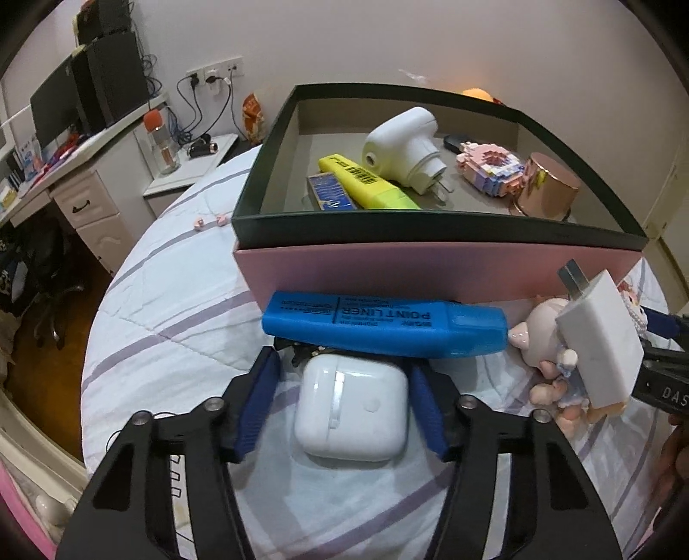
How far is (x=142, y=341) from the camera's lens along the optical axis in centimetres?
11.7

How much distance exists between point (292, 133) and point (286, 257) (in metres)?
0.168

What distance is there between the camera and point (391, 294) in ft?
0.393

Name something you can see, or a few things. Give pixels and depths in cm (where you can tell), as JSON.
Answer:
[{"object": "white plug adapter", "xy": [405, 148], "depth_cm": 15.7}, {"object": "yellow highlighter", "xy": [366, 183], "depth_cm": 16.4}, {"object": "desk", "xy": [78, 189]}, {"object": "white earbud case", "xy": [352, 412], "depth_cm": 8.6}, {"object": "pink box", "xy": [431, 271], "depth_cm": 10.9}, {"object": "blue highlighter", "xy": [383, 330], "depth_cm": 9.7}]

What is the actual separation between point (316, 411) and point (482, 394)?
0.078 meters

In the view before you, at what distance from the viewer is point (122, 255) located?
0.774 metres

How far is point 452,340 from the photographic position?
3.69 inches

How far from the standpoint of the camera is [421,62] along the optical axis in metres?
0.728

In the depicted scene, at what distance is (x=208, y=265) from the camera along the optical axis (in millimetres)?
149

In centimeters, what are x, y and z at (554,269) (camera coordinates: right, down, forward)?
(11.9, -0.8, 11.0)

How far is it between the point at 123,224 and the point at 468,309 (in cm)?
98.2

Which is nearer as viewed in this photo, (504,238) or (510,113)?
(504,238)

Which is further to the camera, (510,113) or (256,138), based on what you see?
(256,138)

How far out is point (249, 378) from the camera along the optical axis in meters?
0.090

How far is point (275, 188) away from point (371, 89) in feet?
0.613

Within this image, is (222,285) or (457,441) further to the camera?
(222,285)

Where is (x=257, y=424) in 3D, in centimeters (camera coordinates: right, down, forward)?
(-2.9, 5.1, 8.3)

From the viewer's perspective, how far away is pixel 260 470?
86mm
